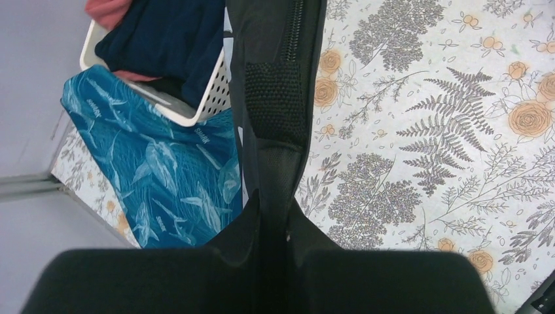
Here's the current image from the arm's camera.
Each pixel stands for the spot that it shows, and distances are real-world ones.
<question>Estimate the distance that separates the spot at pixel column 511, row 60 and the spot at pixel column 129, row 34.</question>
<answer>~0.484 m.</answer>
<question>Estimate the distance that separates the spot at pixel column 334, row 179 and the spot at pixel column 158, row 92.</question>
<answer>~0.288 m.</answer>
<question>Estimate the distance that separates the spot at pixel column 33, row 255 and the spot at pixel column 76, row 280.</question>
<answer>~0.506 m.</answer>
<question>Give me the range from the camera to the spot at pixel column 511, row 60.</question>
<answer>~0.318 m.</answer>
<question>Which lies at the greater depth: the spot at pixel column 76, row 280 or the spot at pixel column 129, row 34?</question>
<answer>The spot at pixel column 129, row 34.</answer>
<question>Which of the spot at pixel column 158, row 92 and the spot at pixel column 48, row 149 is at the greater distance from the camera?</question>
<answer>The spot at pixel column 48, row 149.</answer>
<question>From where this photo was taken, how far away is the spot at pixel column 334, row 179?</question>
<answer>~0.379 m.</answer>
